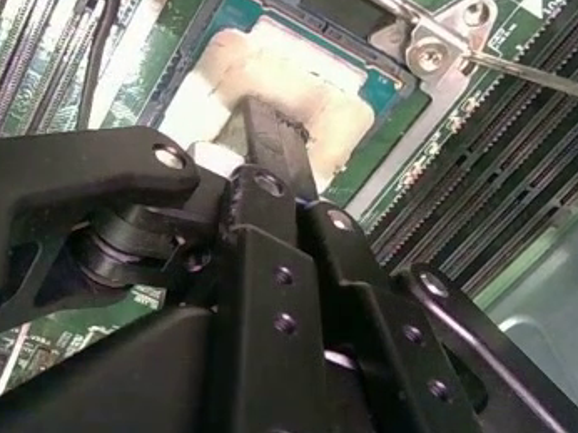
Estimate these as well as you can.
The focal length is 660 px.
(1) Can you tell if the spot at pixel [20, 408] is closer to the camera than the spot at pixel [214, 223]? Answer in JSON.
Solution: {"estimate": true}
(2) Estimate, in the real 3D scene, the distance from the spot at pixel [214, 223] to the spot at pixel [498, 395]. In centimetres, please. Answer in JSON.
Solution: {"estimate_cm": 5.4}
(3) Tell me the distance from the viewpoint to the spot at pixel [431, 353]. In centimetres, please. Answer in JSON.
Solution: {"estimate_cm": 9.9}
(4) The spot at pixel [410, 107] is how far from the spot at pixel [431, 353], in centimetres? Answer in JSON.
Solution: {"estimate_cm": 8.0}
